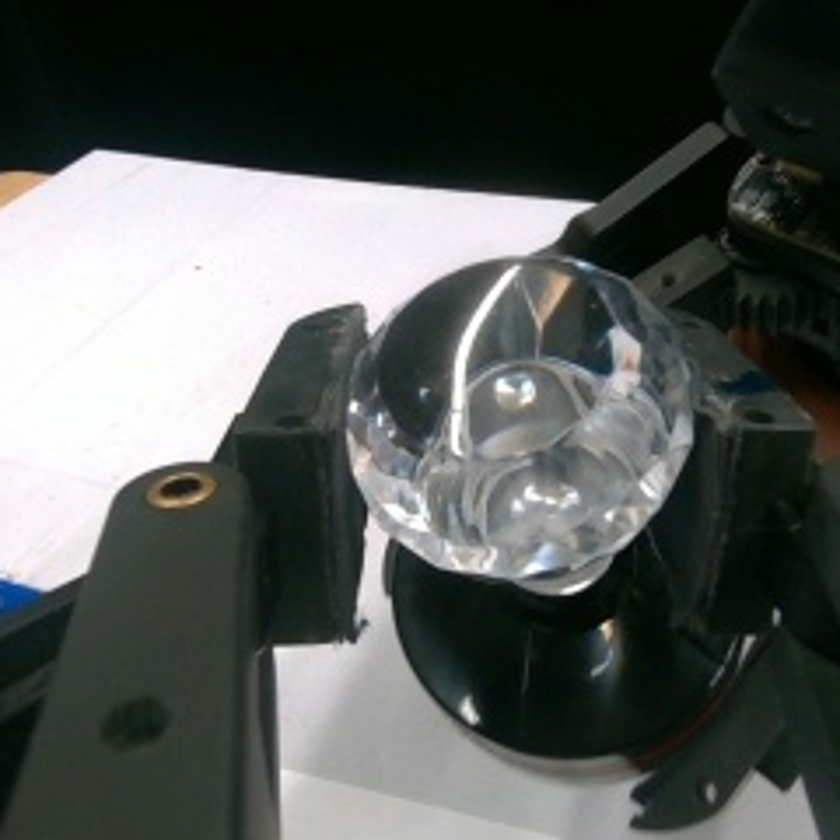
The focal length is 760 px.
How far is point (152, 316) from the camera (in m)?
0.37
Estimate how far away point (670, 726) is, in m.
0.10
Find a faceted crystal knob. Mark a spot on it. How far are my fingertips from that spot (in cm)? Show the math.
Where the fingertips would meet: pixel (489, 388), depth ≈ 10.8 cm
Faceted crystal knob: pixel (519, 411), depth ≈ 8.8 cm
Ahead = object depth − fingertip depth = 8.8 − 10.8 = -2.0 cm
Right of the fingertips ≈ 0.3 cm
Down from the fingertips ≈ 0.3 cm
Distance = √(ahead² + right² + down²) = √((-2.0)² + 0.3² + 0.3²) = 2.0 cm
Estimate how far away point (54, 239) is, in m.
0.43
